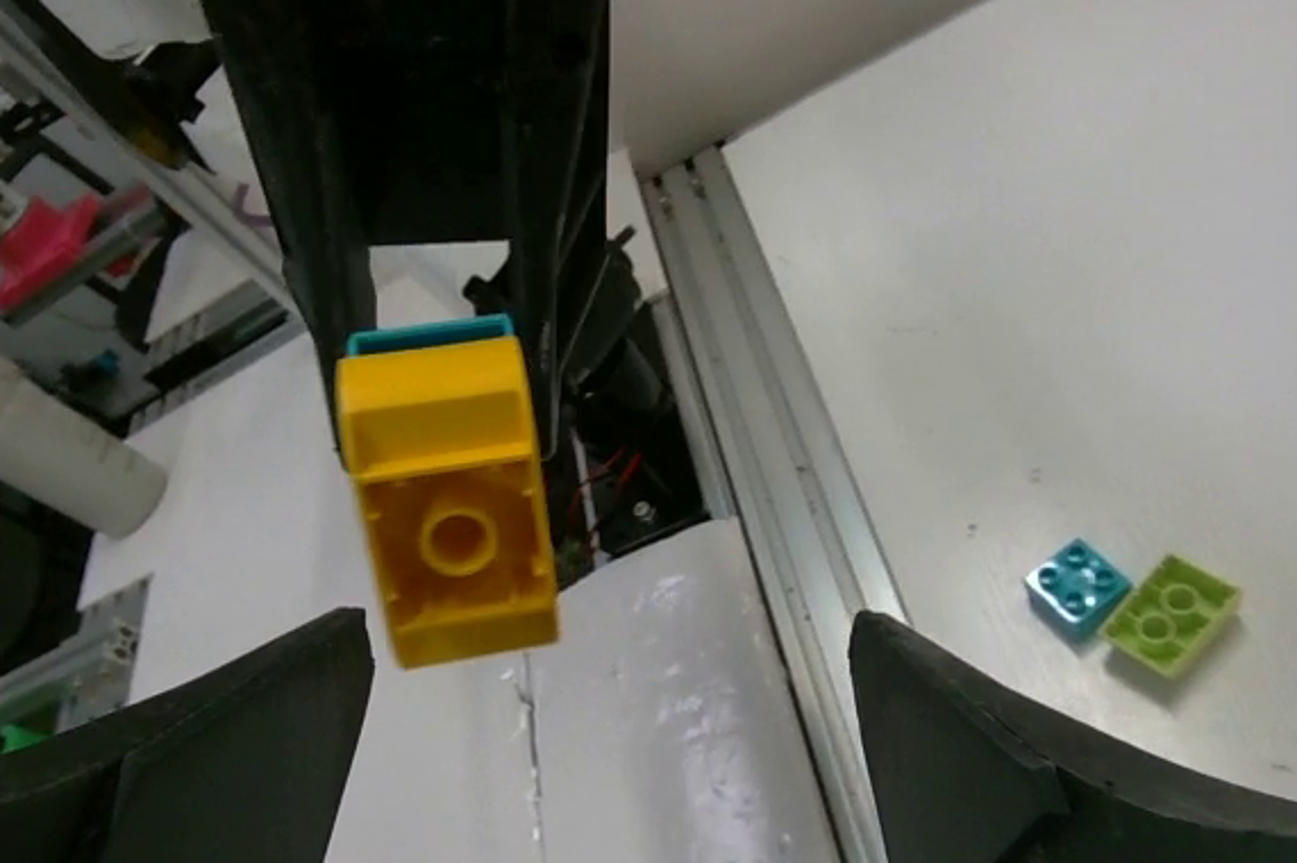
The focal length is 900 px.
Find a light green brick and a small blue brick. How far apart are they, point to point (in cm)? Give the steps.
Light green brick: pixel (1170, 609), depth ~ 36.0 cm
Small blue brick: pixel (1080, 587), depth ~ 38.6 cm
Difference across the image ~ 2.6 cm
Depth difference = 38.6 - 36.0 = 2.6 cm
Distance = sqrt(difference across the image**2 + depth difference**2) = sqrt(2.6**2 + 2.6**2) = 3.7 cm
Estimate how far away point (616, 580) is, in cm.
52.4
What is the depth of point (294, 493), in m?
0.723
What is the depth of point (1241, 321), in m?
0.430
